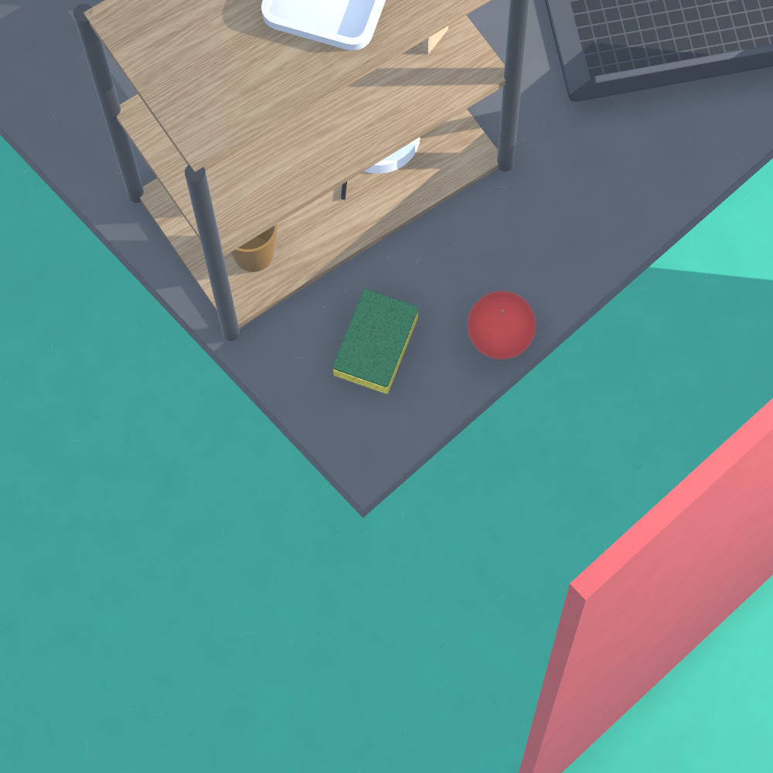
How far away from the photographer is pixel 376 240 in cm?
256.9

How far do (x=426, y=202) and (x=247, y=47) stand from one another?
46.7cm

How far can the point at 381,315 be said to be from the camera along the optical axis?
2514mm

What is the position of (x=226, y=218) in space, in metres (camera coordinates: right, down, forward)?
(-0.173, -0.182, 2.343)

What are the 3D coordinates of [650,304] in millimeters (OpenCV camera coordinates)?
(397, -123, 3255)

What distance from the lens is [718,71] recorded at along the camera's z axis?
2.585m

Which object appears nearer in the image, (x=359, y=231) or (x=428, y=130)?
(x=428, y=130)

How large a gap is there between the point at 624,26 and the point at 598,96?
0.330 feet

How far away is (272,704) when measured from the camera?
306.0 centimetres

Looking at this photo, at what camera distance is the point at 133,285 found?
3277 millimetres

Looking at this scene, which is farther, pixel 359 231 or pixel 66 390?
pixel 66 390

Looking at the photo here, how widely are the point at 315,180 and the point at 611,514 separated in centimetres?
97.8

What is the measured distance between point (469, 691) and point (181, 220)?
873 millimetres

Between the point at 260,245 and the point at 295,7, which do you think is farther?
the point at 260,245

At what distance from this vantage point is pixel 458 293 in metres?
2.554

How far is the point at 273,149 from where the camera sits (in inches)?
93.30

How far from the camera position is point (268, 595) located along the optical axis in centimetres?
311.3
